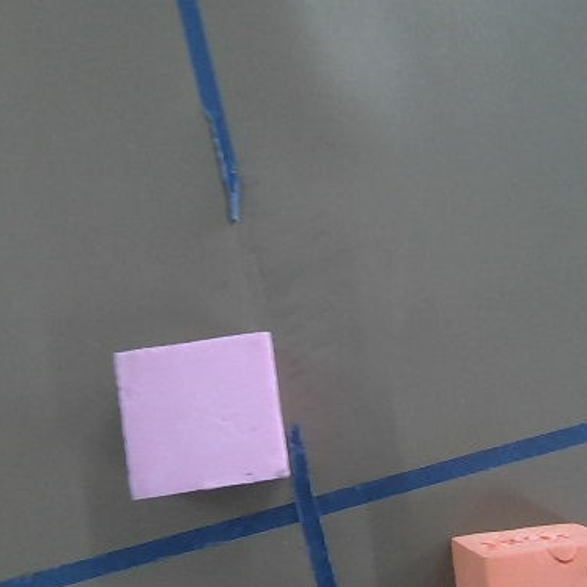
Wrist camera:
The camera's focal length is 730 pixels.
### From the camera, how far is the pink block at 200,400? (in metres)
0.295 metres.

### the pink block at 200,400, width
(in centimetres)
6.3 centimetres.

